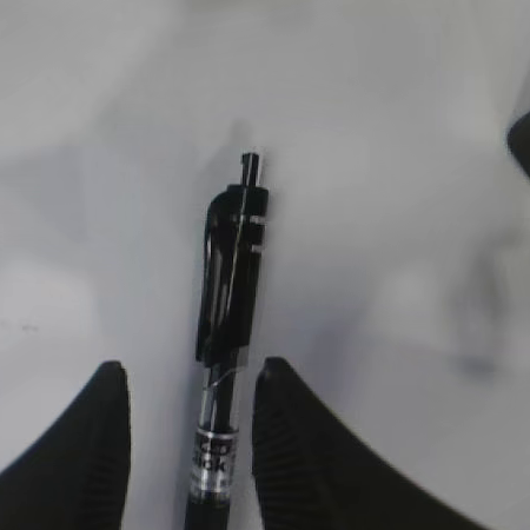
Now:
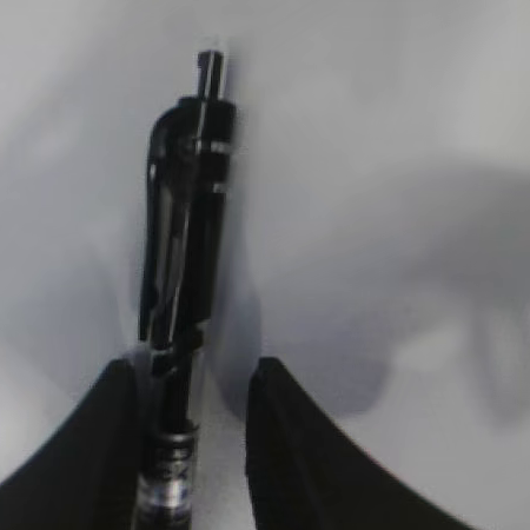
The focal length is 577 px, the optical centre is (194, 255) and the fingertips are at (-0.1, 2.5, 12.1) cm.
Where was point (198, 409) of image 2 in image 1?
[238, 416]
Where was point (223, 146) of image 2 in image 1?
[259, 219]
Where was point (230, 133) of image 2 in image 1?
[265, 209]
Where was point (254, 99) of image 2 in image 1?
[283, 185]
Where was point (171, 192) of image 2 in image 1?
[221, 252]
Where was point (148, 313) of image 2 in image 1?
[203, 341]
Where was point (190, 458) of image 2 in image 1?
[228, 455]
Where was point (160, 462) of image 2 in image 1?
[205, 454]
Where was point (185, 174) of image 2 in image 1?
[231, 239]
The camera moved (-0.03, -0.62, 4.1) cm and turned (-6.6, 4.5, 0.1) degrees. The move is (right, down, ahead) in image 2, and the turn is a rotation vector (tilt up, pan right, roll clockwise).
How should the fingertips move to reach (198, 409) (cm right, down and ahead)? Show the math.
Match in image 1: (238, 416)
Lens distortion: small
With the camera's turn undone = (238, 416) rotated by (6.6, -4.5, -0.1) degrees = (192, 346)
Parallax in y = 346 - 409 = -63 px
Pixels from centre = 346 - 255 = 91 px
Depth = (focal length * move down - pixels from centre * move ahead) / parallax = (577 * (-0.62) - 91 * 4.1) / (-63) = (-357.74 - 373.1) / (-63) = -730.84 / (-63) = 11.6 cm
Right of the camera = (x - centre x) * depth / focal length = (198 - 194) * 11.6 / 577 = 0.1 cm
Down from the camera = (y - centre y) * depth / focal length = (409 - 255) * 11.6 / 577 = 3.1 cm
From the fingertips = (right, down, depth) - fingertips = (0.1, 3.1, 11.6) - (-0.1, 2.5, 12.1) = (0.2, 0.6, -0.5) cm
Would the fingertips close on that exact spot? yes
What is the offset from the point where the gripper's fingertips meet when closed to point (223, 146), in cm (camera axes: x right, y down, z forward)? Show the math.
Match in image 1: (259, 219)
Lens distortion: small
With the camera's turn undone = (259, 219) rotated by (6.6, -4.5, -0.1) degrees = (214, 152)
Parallax in x = 214 - 223 = -9 px, too small to triangulate
Depth by eye ≈ 11.1 cm
Right of the camera = (x - centre x) * depth / focal length = (223 - 194) * 11.1 / 577 = 0.6 cm
Down from the camera = (y - centre y) * depth / focal length = (146 - 255) * 11.1 / 577 = -2.1 cm
From the fingertips = (right, down, depth) - fingertips = (0.6, -2.1, 11.1) - (-0.1, 2.5, 12.1) = (0.7, -4.6, -1.0) cm
Would the fingertips close on that exact spot? no
